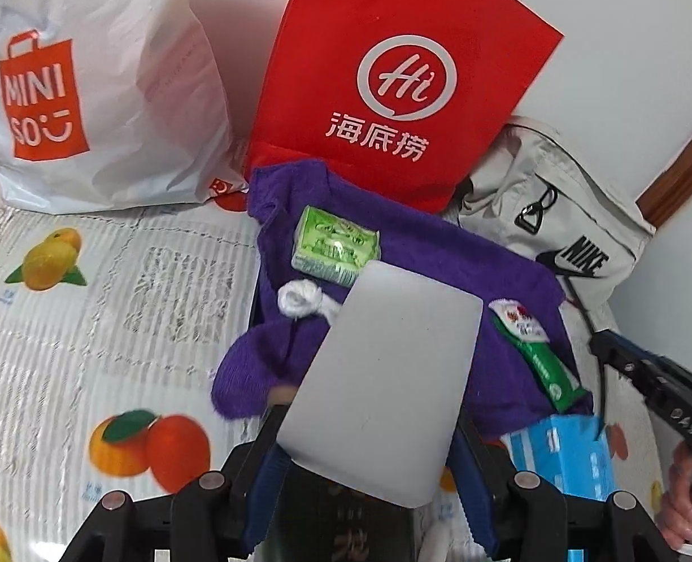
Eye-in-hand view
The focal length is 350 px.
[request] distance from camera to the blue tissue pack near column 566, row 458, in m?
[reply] 0.204 m.
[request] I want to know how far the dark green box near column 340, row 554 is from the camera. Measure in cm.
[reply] 12.2 cm.
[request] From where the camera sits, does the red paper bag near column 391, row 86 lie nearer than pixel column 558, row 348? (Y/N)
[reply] Y.
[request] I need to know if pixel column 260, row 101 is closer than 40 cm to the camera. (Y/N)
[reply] Y.
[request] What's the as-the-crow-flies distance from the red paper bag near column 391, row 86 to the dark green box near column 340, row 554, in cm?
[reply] 32.7 cm.
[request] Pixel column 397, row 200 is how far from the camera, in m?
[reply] 0.367 m.
